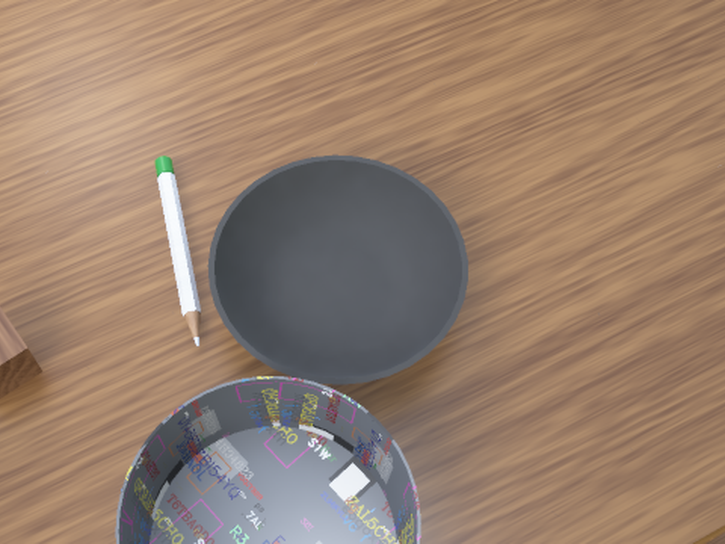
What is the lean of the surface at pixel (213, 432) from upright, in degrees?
7

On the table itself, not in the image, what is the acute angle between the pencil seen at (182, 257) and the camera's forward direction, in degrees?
18

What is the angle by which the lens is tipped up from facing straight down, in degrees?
28

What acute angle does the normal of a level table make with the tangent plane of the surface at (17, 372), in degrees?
0

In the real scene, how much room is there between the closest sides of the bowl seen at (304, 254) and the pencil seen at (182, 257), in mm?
20

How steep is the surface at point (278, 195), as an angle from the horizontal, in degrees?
56

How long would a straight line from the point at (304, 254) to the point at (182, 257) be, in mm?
62

